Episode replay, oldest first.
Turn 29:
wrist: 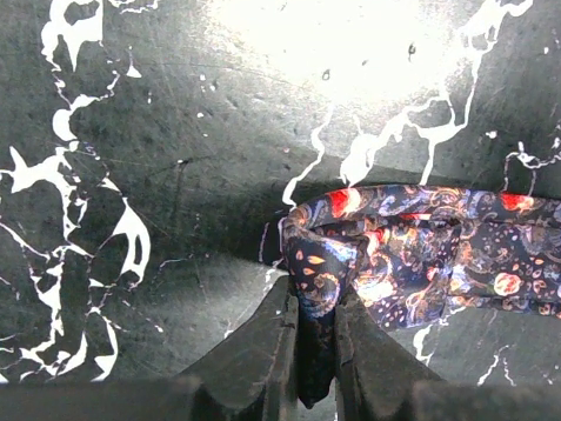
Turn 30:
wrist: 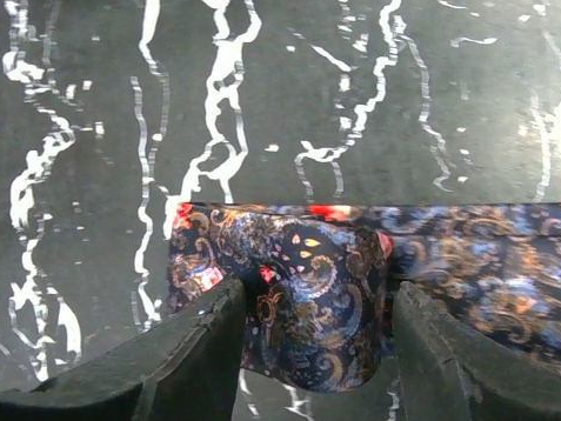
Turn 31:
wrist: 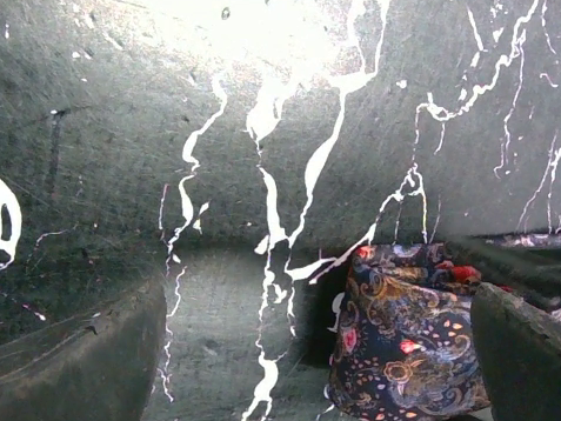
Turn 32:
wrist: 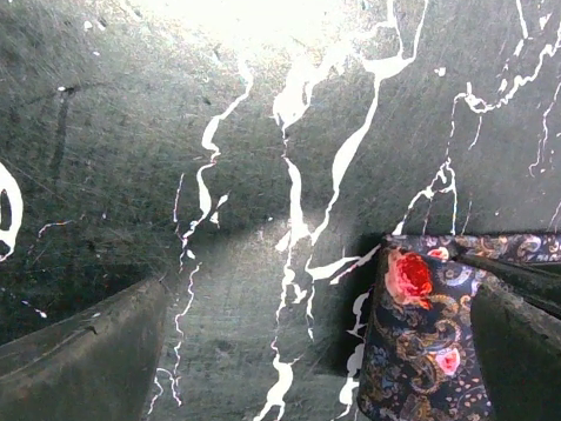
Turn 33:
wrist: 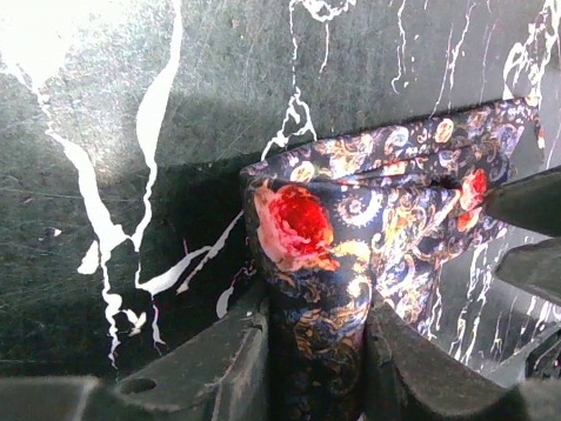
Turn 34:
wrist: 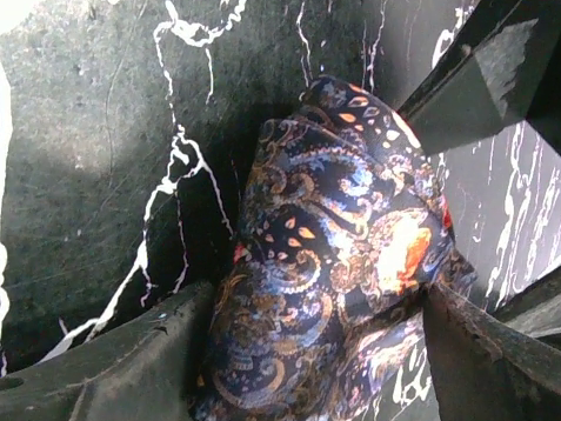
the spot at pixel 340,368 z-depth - 0.127 m
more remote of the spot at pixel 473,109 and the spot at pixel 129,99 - the spot at pixel 473,109
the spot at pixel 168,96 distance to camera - 0.128 m
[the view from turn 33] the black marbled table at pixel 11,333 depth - 0.111 m
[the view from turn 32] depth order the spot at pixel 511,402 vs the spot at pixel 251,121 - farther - the spot at pixel 251,121
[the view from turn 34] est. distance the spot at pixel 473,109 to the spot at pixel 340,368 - 0.117 m
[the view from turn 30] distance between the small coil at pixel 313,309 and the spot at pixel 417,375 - 0.033 m
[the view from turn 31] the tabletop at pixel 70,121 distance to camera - 0.156 m
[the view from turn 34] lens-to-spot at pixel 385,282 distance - 0.126 m
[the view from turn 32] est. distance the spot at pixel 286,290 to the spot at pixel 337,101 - 0.069 m
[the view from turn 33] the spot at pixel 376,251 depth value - 0.112 m
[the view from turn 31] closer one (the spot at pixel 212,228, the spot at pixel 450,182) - the spot at pixel 212,228
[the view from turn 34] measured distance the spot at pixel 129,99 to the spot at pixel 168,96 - 0.011 m
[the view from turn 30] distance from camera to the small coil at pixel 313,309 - 0.128 m
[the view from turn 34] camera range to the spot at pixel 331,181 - 0.121 m
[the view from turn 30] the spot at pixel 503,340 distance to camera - 0.152 m
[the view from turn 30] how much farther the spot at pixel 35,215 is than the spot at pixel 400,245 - 0.102 m
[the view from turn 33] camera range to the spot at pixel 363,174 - 0.171 m
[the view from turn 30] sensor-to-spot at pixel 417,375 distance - 0.104 m
